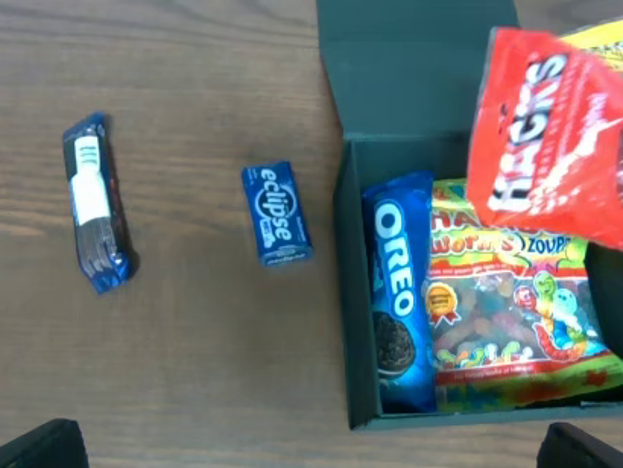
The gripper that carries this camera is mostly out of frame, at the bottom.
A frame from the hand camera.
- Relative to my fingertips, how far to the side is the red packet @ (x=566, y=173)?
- Roughly 12.5 cm right.
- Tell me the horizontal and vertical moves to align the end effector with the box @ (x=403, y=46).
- Correction is 8.8 cm right and 6.1 cm up.
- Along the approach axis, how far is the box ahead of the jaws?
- Around 43.1 cm forward.
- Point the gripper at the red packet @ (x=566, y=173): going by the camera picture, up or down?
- Up, toward the red packet @ (x=566, y=173).
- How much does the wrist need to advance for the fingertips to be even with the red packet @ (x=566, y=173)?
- 16.3 cm along the approach axis.
